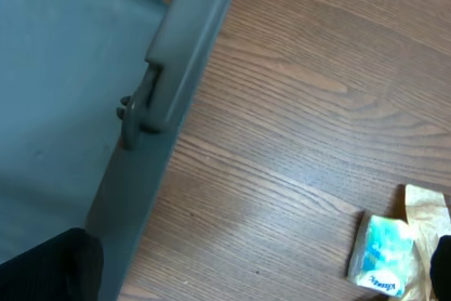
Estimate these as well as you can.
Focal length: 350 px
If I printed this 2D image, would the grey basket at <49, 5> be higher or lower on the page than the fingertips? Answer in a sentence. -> The grey basket at <49, 5> is higher in the 2D image.
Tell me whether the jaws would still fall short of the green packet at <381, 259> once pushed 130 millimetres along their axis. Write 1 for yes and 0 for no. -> 1
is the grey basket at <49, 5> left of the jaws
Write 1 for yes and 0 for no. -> 1
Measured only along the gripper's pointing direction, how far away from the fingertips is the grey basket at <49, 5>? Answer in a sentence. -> The axial distance from the jaws to the grey basket at <49, 5> is 325 millimetres.
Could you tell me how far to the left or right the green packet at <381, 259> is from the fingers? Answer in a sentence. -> For the fingers to line up with the green packet at <381, 259>, the hand should shift 118 millimetres to the right.
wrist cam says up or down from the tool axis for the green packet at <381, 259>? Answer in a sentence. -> In the camera picture, the jaws need to travel toward the green packet at <381, 259> by going down.
